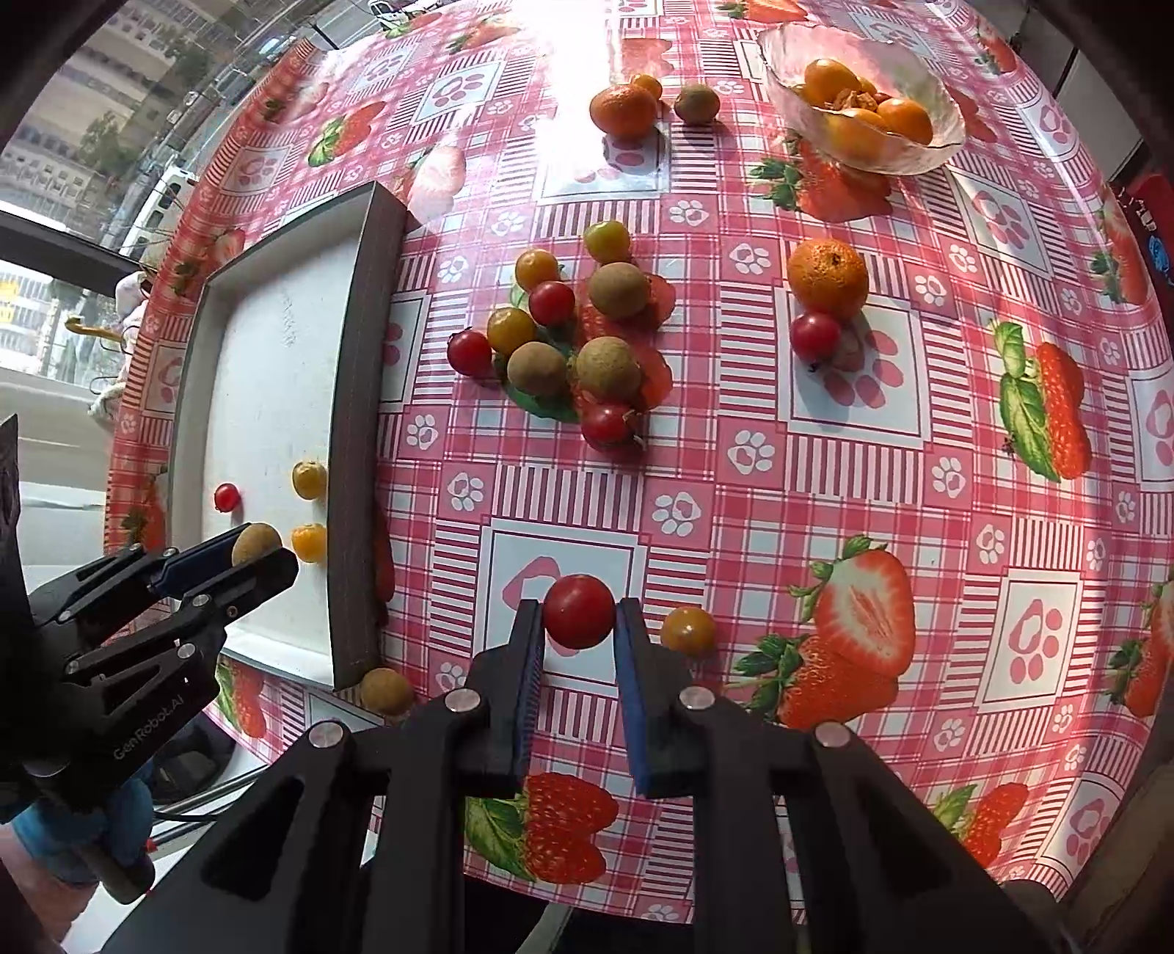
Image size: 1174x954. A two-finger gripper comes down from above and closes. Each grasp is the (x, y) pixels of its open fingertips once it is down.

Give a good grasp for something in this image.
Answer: [[572, 462], [652, 341]]

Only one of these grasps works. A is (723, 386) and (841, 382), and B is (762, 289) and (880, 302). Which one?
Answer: B

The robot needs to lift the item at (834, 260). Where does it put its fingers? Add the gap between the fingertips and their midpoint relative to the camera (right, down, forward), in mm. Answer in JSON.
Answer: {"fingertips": [[762, 304], [882, 321]], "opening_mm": 57, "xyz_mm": [106, -81, 160]}

